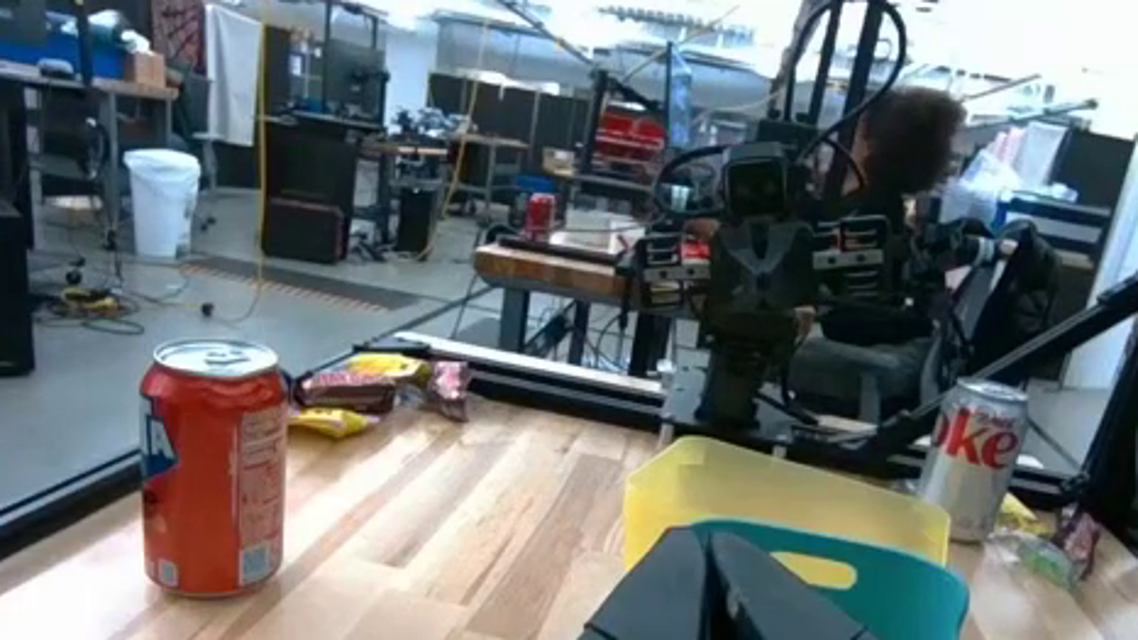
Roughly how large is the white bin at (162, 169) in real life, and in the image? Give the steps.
Actual size ≈ 62.7 cm
Edges: (161, 150), (161, 257)
Size in pixels = 257 − 150 = 107 px
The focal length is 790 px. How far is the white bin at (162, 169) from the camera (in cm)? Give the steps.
Distance from the camera = focal length × actual size / size in pixels = 790 × 62.7 / 107 = 462.9 cm
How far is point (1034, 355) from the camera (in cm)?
70.4
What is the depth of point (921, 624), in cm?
39.8
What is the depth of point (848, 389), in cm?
224.7
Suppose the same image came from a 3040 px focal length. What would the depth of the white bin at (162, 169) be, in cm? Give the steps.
Distance from the camera = focal length × actual size / size in pixels = 3040 × 62.7 / 107 = 1781.4 cm
